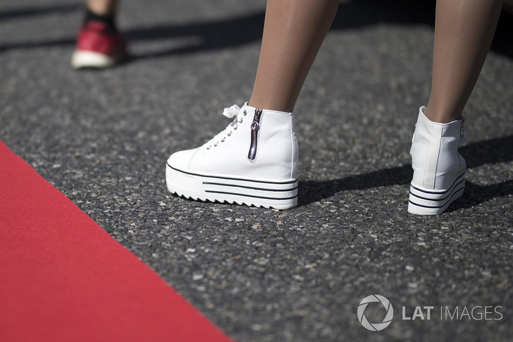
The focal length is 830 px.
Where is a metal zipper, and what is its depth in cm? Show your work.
Position in the image: (254, 134)
Edges: (251, 160), (258, 108)
Apparent span = sqrt((258 - 251)^2 + (160 - 108)^2) = 52 px
Real span: about 9.7 cm
Distance from the camera = focal length * real span / apparent span = 830 * 9.7 / 52 = 154.8 cm
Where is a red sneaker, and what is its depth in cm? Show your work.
Position in the image: (98, 47)
Edges: (73, 52), (126, 43)
Apparent span = sqrt((126 - 73)^2 + (52 - 43)^2) = 54 px
Real span: about 16.6 cm
Distance from the camera = focal length * real span / apparent span = 830 * 16.6 / 54 = 255.1 cm
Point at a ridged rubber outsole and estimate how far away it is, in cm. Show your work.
Position in the image: (232, 189)
Edges: (167, 181), (296, 197)
Apparent span = sqrt((296 - 167)^2 + (197 - 181)^2) = 130 px
Real span: about 25.4 cm
Distance from the camera = focal length * real span / apparent span = 830 * 25.4 / 130 = 162.2 cm
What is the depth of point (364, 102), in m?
2.300
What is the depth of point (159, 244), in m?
1.487
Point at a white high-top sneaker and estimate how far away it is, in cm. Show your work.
Position in the image: (241, 162)
Edges: (167, 181), (296, 148)
Apparent span = sqrt((296 - 167)^2 + (181 - 148)^2) = 133 px
Real span: about 25.7 cm
Distance from the camera = focal length * real span / apparent span = 830 * 25.7 / 133 = 160.4 cm
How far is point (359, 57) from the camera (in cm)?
276.3
